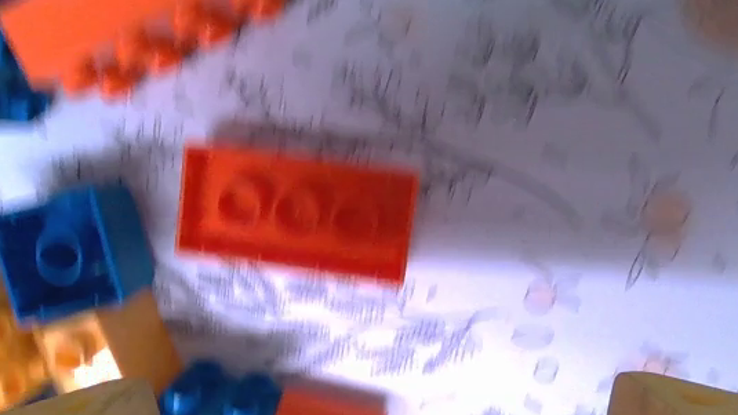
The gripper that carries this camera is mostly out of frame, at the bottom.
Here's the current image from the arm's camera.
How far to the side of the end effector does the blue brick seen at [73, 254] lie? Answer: 0.083 m to the left
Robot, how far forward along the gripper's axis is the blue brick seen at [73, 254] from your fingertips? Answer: 0.056 m
